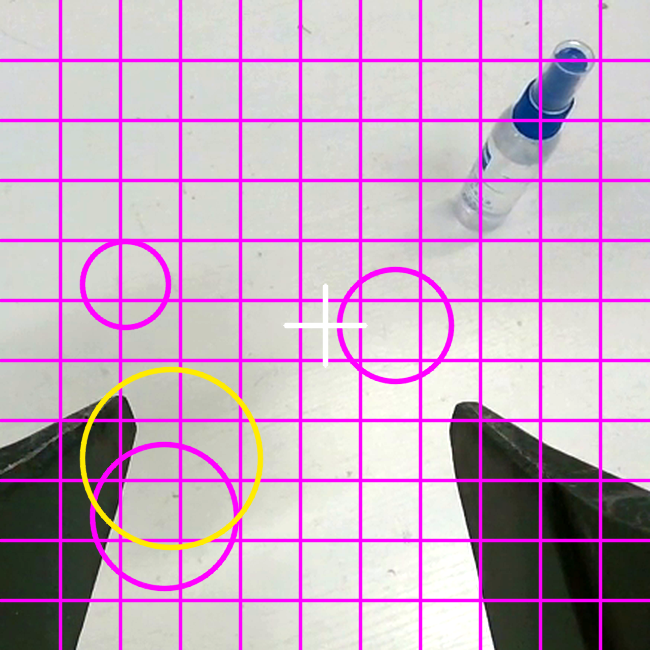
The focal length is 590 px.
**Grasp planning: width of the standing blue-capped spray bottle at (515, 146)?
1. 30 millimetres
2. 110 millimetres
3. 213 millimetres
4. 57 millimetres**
1

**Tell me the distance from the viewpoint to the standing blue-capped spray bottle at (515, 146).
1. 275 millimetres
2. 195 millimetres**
1

